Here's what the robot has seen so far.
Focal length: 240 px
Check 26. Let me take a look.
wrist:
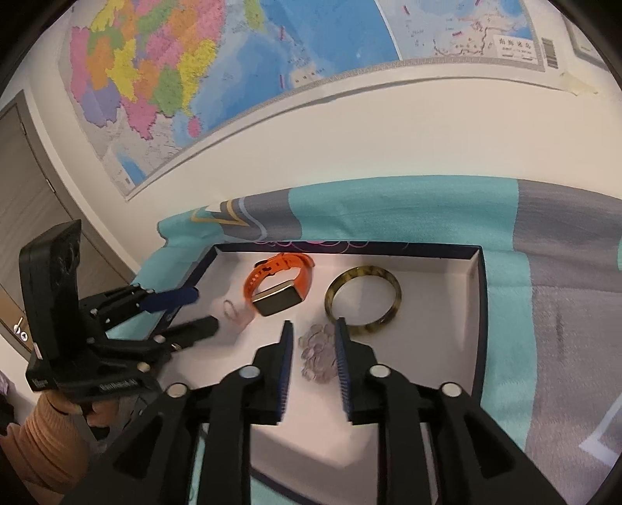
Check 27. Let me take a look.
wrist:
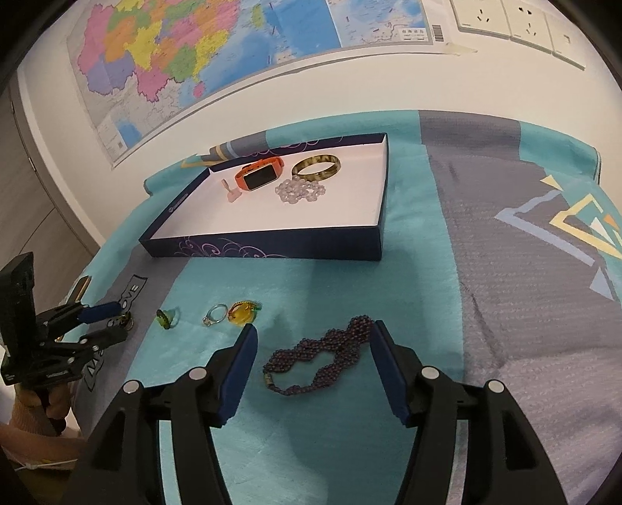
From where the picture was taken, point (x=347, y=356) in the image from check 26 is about 8.8 cm away.
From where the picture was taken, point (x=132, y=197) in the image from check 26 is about 52.5 cm away.
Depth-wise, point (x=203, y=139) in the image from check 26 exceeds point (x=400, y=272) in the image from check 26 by 9.2 cm.
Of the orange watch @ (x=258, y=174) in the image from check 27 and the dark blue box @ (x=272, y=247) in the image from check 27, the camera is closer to the dark blue box.
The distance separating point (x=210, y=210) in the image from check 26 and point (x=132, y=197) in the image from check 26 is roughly 39.6 cm.
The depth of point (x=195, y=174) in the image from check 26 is 34.3 cm.
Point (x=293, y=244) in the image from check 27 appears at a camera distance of 17.5 cm.
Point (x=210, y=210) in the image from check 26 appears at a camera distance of 36.9 cm.
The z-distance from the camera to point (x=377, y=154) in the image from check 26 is 21.0 cm.
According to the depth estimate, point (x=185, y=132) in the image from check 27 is 40.7 cm from the camera.
